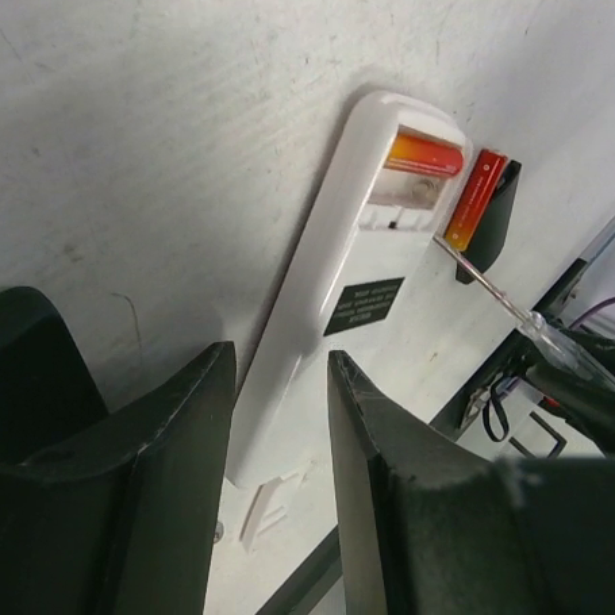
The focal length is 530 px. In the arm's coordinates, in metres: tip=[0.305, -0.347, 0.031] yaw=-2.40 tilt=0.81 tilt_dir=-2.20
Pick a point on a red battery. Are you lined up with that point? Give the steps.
Red battery: at (423, 154)
Spot straight below the gripper: (243, 329)
Offset right in the image ≈ 0.053 m
Offset up in the image ≈ 0.043 m
Image right, in the arm's axes = (cos(yaw), sin(yaw)) = (cos(-2.40), sin(-2.40)) = (-0.737, -0.675)
Image up, in the arm's axes = (-sin(yaw), cos(yaw)) = (0.675, -0.737)
Move = offset right × image right + offset up × image up = 0.053 × (-0.737, -0.675) + 0.043 × (0.675, -0.737) = (-0.010, -0.067) m
Goal = tip + move = (0.305, -0.347) + (-0.010, -0.067) = (0.295, -0.414) m
Length of the move = √((-0.010)² + (-0.067)²) = 0.068 m
Lined up (within 0.02 m)? 0.068 ≥ 0.02, so no
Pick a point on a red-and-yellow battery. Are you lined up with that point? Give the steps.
Red-and-yellow battery: at (473, 198)
Spot straight below the gripper: (243, 329)
Offset right in the image ≈ 0.118 m
Offset up in the image ≈ -0.003 m
Image right, in the arm's axes = (cos(yaw), sin(yaw)) = (cos(-2.40), sin(-2.40)) = (-0.737, -0.675)
Image up, in the arm's axes = (-sin(yaw), cos(yaw)) = (0.675, -0.737)
Move = offset right × image right + offset up × image up = 0.118 × (-0.737, -0.675) + (-0.003) × (0.675, -0.737) = (-0.089, -0.077) m
Goal = tip + move = (0.305, -0.347) + (-0.089, -0.077) = (0.216, -0.424) m
Length of the move = √((-0.089)² + (-0.077)²) = 0.118 m
Lined up (within 0.02 m)? 0.118 ≥ 0.02, so no
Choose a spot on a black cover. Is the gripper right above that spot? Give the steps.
Black cover: at (492, 230)
Spot straight below the gripper: (243, 329)
Offset right in the image ≈ 0.147 m
Offset up in the image ≈ -0.034 m (as if seen from straight overhead; perspective puts the point's pixel above the landing spot)
Image right, in the arm's axes = (cos(yaw), sin(yaw)) = (cos(-2.40), sin(-2.40)) = (-0.737, -0.675)
Image up, in the arm's axes = (-sin(yaw), cos(yaw)) = (0.675, -0.737)
Move = offset right × image right + offset up × image up = 0.147 × (-0.737, -0.675) + (-0.034) × (0.675, -0.737) = (-0.131, -0.074) m
Goal = tip + move = (0.305, -0.347) + (-0.131, -0.074) = (0.174, -0.421) m
Length of the move = √((-0.131)² + (-0.074)²) = 0.150 m
Lined up (within 0.02 m)? 0.150 ≥ 0.02, so no
